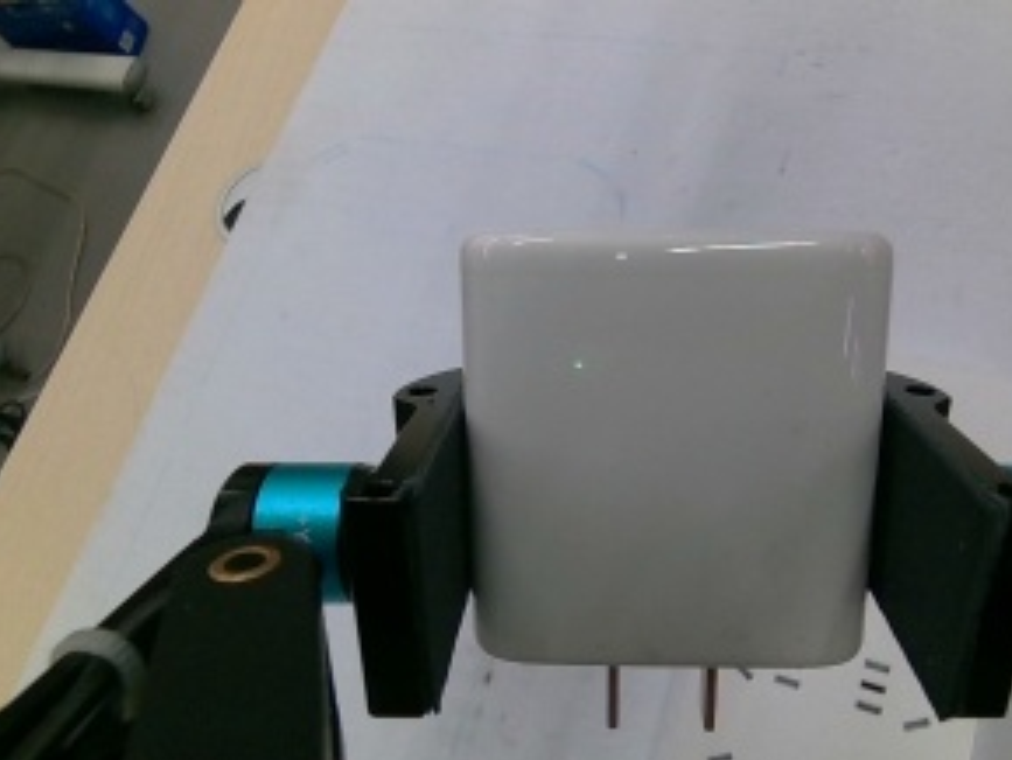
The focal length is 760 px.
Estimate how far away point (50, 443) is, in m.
0.381
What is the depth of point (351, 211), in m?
0.377
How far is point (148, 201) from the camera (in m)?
0.424
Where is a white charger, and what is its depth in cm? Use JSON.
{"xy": [674, 351], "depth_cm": 7.3}
